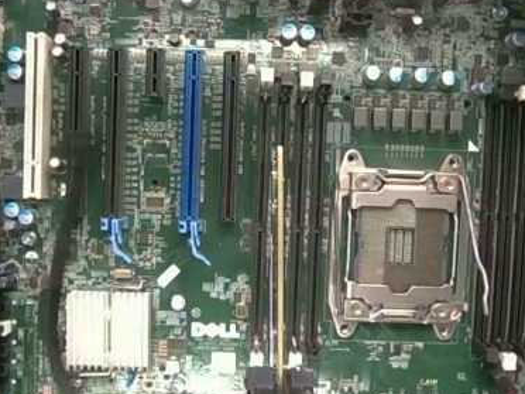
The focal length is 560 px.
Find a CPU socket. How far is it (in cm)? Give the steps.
Position in the image: (401, 233)
Endpoints: (396, 322), (402, 171)
Span in the image = √((402 − 396)² + (322 − 171)²) = 151 px
Actual span ≈ 8.3 cm
Distance = focal length × actual span ÷ span in the image = 560 × 8.3 ÷ 151 = 30.8 cm
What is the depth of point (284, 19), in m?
0.30
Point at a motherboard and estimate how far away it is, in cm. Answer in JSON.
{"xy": [309, 153], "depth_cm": 30.2}
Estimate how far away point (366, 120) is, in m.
0.30
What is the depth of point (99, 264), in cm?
30.4
